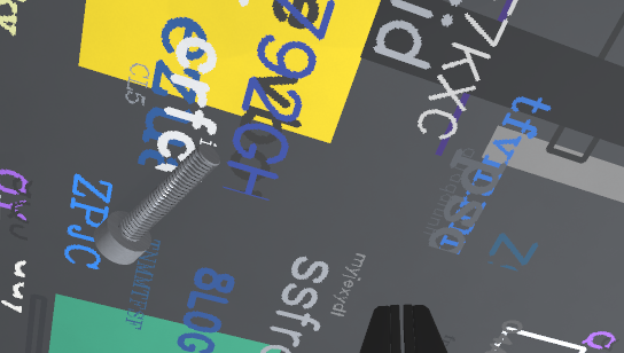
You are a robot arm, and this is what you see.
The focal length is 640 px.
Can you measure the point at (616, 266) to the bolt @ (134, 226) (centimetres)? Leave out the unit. 23.4
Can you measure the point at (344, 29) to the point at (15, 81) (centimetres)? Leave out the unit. 13.9
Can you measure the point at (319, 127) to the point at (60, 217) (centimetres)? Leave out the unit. 13.3
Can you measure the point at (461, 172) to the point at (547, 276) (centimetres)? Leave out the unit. 7.9
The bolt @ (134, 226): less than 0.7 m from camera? Yes
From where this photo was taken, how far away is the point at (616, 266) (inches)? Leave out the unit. 12.3
